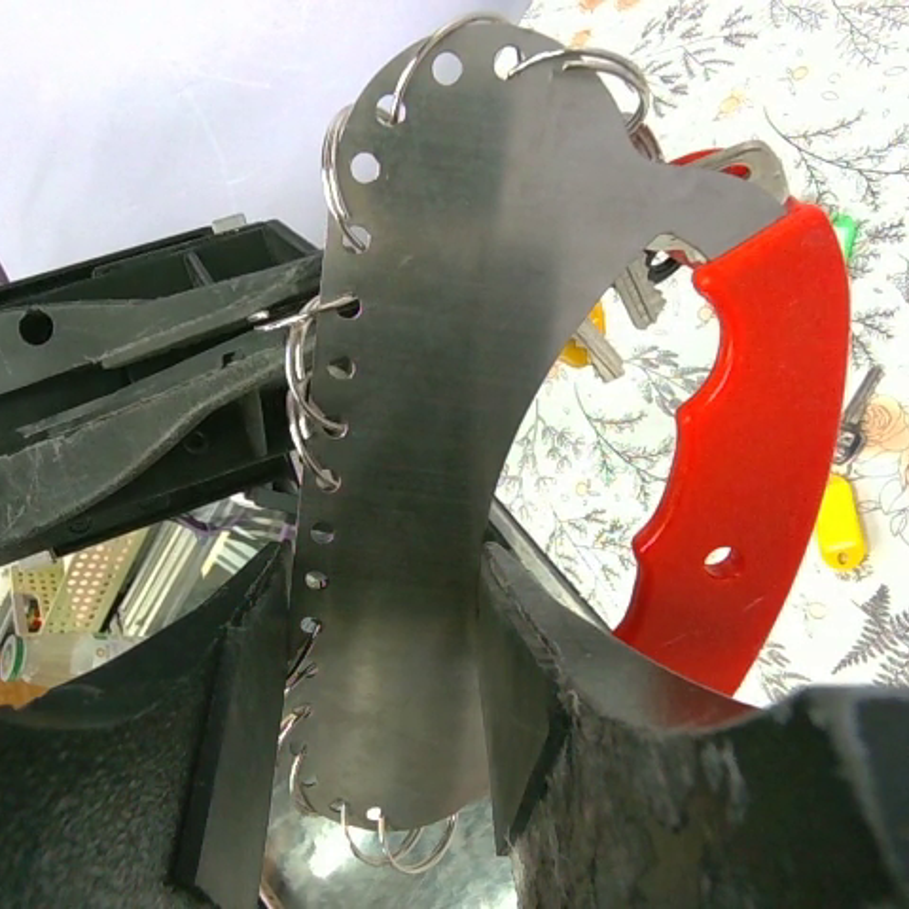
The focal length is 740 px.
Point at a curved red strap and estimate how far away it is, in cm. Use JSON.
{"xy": [752, 438], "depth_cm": 12.0}
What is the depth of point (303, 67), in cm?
66.0
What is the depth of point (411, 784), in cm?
15.1
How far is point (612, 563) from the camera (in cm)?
46.0
